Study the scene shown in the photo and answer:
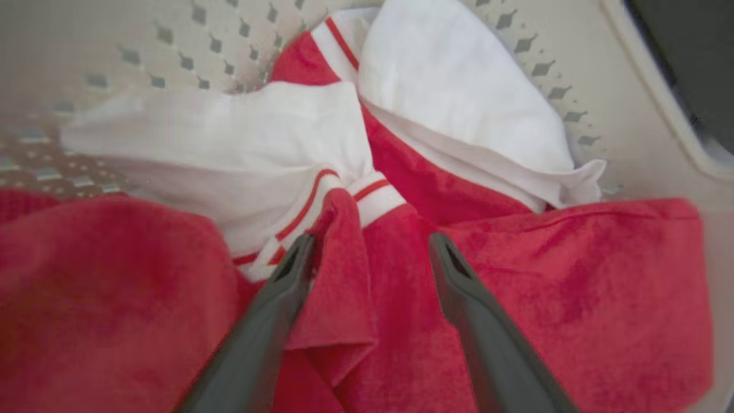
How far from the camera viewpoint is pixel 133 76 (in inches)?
4.15

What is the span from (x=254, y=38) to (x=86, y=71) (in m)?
0.07

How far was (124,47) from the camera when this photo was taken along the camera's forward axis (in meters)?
0.10

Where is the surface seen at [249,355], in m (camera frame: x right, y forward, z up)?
(-0.027, 0.062, -0.031)

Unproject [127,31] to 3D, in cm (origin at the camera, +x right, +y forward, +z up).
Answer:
(-8.3, 9.1, 6.5)

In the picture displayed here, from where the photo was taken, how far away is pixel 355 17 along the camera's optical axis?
13.6 cm

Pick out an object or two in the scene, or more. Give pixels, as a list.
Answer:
- white striped cuff [367,194]

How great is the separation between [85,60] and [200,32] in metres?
0.04

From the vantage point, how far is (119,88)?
4.15 inches

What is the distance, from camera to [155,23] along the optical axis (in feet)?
0.31

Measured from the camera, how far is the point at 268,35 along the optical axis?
13.4cm

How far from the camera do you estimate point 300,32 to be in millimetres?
141

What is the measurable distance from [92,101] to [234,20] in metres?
0.07

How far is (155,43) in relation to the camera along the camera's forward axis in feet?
0.33
